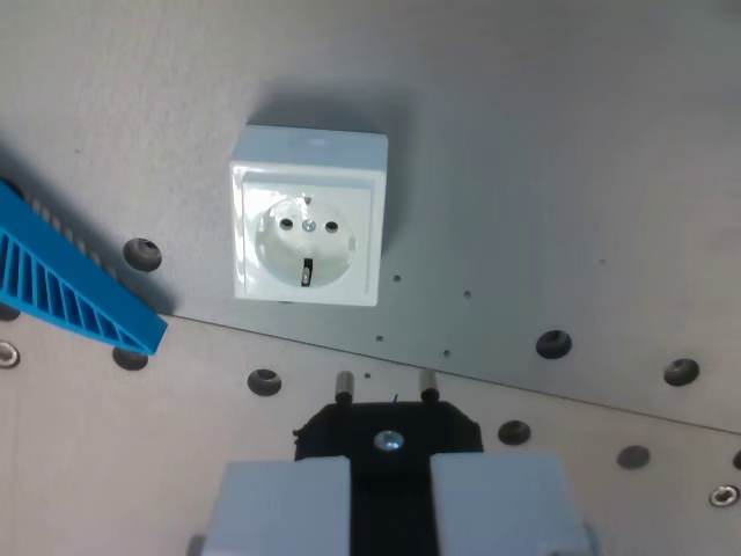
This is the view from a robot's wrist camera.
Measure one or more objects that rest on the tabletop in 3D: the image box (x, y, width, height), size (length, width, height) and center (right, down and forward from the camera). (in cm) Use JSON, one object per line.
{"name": "white power socket", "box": [230, 125, 158, 181], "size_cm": [6.1, 5.9, 5.1], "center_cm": [-2.4, -2.9, 30.1]}

